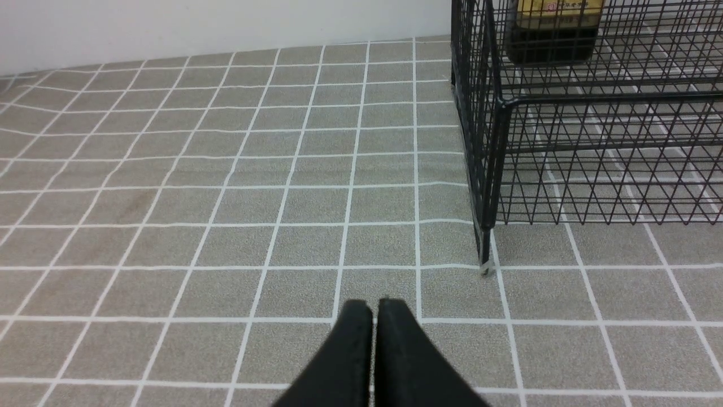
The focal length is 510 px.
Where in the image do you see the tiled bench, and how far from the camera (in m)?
(225, 198), 0.381 m

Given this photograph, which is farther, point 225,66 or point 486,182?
point 225,66

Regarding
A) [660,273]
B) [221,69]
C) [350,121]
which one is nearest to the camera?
[660,273]

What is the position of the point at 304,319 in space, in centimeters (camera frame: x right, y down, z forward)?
(-3.4, 6.3, 29.2)

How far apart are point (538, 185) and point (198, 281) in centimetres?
23.2

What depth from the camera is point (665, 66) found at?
1.530 feet

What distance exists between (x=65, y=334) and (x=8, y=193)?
0.575ft

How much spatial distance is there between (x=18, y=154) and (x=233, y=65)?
217 millimetres

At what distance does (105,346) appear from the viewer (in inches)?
11.29

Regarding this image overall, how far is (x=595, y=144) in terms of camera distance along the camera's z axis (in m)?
0.378

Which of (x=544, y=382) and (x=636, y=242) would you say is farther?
(x=636, y=242)

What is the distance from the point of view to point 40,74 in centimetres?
56.1

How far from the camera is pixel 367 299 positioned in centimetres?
30.0

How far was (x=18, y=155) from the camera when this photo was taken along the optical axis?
1.451 ft

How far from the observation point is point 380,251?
0.329 metres

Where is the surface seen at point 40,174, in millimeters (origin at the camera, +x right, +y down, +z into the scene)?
(-265, -29, 419)

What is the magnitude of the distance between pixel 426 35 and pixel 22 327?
1.506 feet

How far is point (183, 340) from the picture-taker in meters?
0.286
